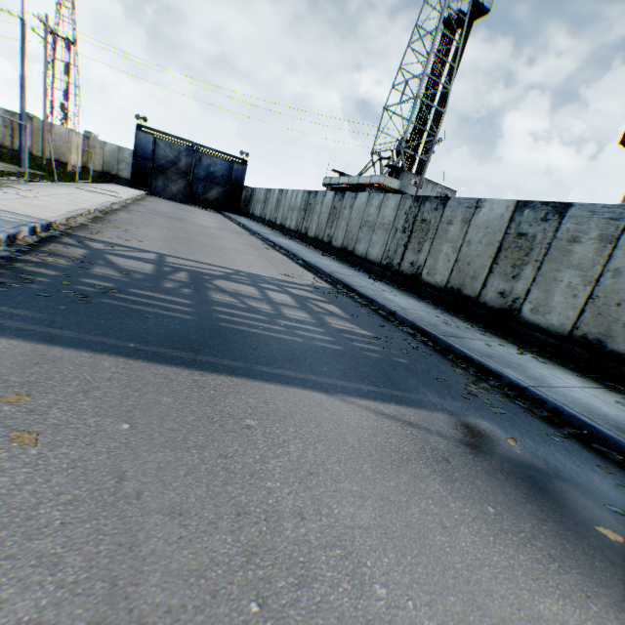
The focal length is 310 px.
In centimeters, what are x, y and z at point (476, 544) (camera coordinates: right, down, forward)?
(108, 154, 207)

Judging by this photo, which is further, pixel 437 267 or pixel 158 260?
pixel 437 267

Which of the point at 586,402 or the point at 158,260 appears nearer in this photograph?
the point at 586,402

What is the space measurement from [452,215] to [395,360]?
7252mm

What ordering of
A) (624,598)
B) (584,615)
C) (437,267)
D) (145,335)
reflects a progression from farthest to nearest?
(437,267) > (145,335) > (624,598) > (584,615)

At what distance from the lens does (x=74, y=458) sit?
1903 mm

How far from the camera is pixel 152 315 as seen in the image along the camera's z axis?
4168 millimetres

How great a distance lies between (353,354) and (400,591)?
3.20m

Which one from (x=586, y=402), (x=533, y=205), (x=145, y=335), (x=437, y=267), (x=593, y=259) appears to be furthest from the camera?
(x=437, y=267)

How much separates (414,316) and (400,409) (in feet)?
14.5

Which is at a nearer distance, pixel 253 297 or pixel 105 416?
pixel 105 416

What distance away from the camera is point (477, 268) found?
9125 mm

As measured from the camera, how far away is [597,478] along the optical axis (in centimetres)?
323

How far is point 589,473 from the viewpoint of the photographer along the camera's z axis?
3.28 metres

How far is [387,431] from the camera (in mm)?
3045

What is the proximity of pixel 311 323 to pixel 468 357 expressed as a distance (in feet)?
9.67

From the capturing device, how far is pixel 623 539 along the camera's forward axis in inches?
97.4

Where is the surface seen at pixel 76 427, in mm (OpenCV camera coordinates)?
(-1605, 781, 2127)

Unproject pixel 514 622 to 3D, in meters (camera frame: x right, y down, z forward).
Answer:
(1.07, 1.65, 1.66)

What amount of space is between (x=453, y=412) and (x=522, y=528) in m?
1.53

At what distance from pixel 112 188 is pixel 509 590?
2861 cm

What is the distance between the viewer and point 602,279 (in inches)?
256

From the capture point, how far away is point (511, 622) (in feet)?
5.45
